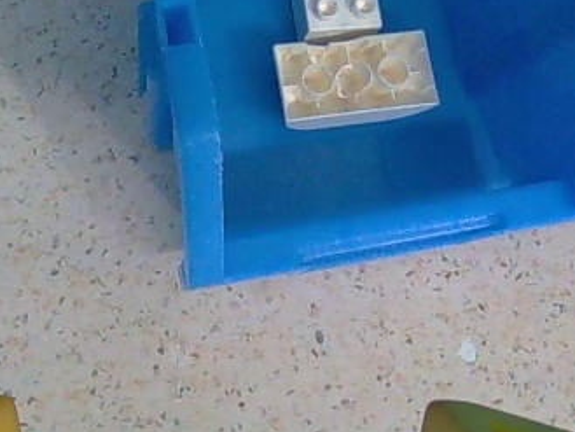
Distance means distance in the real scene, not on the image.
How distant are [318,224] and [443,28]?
0.132 meters

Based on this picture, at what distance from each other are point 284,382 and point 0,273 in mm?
121

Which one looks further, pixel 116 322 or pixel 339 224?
pixel 116 322

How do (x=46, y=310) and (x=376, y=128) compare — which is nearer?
(x=46, y=310)

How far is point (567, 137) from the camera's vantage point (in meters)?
0.249

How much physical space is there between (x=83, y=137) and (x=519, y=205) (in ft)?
0.558

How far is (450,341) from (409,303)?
0.023m

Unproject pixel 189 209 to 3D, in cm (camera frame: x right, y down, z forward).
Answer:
(-2.8, -0.2, 19.1)

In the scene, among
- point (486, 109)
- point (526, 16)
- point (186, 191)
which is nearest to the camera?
point (186, 191)

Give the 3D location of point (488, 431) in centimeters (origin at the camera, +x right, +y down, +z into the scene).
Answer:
(2.3, 2.5, 8.2)

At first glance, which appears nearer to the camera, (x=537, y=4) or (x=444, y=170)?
(x=537, y=4)

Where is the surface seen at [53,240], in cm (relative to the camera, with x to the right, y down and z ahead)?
(-9.4, 1.0, 26.6)

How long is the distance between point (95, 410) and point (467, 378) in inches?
5.99

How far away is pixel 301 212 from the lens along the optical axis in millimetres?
287

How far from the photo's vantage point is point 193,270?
214 mm

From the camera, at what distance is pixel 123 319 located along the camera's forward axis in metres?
0.267

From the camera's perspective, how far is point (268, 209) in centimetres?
28.4

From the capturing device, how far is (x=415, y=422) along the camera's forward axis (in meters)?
0.287

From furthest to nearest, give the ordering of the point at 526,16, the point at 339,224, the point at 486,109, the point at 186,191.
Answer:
the point at 486,109, the point at 526,16, the point at 339,224, the point at 186,191

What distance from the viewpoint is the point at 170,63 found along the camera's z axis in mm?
172

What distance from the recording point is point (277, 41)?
11.62 inches

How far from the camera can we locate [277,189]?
28.6 centimetres

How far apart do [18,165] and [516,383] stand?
0.739ft
